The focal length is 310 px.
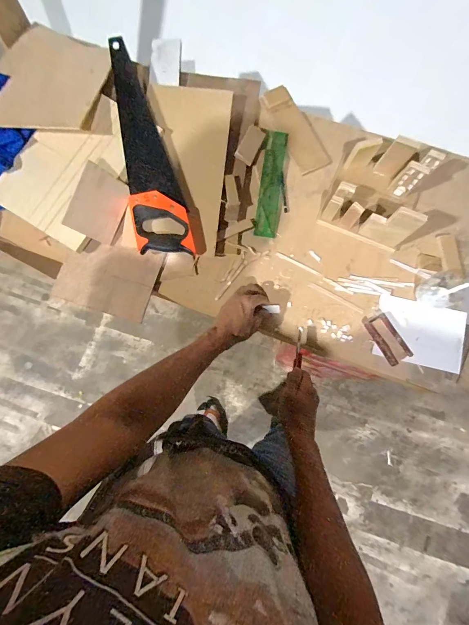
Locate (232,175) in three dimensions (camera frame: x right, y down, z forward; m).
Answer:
(-0.004, -0.290, 0.646)

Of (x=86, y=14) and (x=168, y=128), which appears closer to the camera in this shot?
(x=168, y=128)

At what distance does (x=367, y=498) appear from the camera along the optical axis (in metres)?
1.195

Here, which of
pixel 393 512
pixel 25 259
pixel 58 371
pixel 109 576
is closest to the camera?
pixel 109 576

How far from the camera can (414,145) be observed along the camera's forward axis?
57.8 cm

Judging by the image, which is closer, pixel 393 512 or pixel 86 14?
pixel 86 14

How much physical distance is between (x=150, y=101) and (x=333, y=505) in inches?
31.36

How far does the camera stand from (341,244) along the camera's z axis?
25.59 inches

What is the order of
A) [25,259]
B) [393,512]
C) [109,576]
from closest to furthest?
[109,576] → [25,259] → [393,512]

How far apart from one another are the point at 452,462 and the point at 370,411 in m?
0.347

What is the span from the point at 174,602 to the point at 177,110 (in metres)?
0.763

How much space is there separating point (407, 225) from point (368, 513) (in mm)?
1143

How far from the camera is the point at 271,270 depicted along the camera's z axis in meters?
0.630

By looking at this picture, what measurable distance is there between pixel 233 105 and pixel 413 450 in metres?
1.344

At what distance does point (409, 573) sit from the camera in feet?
3.772

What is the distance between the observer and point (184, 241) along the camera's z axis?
1.929 feet

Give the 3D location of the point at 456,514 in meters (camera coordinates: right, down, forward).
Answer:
(0.858, 0.781, 1.182)

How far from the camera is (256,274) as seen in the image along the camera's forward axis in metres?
0.629

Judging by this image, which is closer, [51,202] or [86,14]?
[51,202]

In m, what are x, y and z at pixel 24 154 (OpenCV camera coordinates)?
(-0.401, -0.303, 0.586)

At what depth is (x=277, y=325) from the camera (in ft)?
2.000

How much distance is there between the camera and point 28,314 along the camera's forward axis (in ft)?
4.169

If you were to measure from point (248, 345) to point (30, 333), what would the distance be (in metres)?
0.921
